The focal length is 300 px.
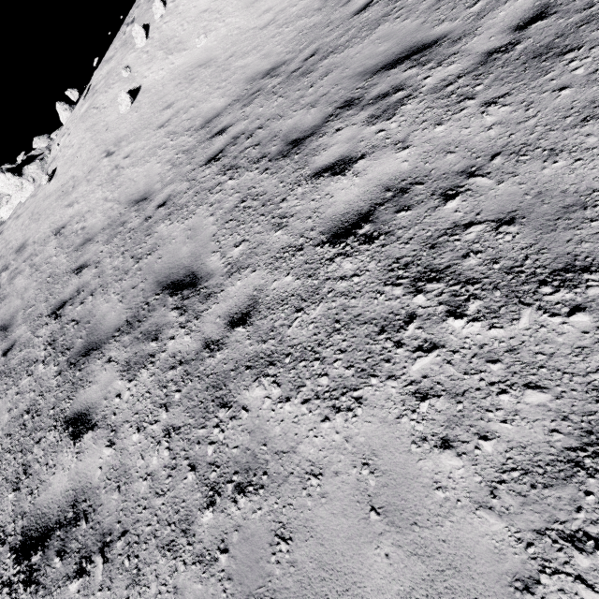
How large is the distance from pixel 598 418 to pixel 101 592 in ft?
10.6

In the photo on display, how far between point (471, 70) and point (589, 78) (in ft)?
3.71

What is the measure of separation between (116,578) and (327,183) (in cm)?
387

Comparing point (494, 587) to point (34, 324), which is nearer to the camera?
point (494, 587)

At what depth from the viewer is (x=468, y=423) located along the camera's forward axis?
1535mm

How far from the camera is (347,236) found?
2.78 metres

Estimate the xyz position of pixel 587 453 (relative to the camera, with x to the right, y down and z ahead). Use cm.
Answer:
(121, 65, 126)

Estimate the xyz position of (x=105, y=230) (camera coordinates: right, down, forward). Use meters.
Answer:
(-4.45, -1.57, 6.86)

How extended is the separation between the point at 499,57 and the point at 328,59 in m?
3.32

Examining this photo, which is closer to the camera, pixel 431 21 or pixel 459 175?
pixel 459 175

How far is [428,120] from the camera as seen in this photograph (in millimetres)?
3018

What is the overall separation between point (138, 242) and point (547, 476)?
19.8ft

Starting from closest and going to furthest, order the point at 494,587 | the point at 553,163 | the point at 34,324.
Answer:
the point at 494,587 < the point at 553,163 < the point at 34,324

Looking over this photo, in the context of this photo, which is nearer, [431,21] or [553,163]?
[553,163]

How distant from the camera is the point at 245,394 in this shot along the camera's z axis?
2.44m

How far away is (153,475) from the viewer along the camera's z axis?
2.49 meters

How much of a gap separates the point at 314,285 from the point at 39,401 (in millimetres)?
4236

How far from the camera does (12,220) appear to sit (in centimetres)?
1592

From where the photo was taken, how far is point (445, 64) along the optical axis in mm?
3355

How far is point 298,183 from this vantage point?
3.68m

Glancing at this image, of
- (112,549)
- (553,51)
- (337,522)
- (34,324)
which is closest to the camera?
(337,522)

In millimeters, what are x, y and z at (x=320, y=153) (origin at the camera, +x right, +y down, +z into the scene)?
(264, -1827, 3760)

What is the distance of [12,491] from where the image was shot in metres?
3.32
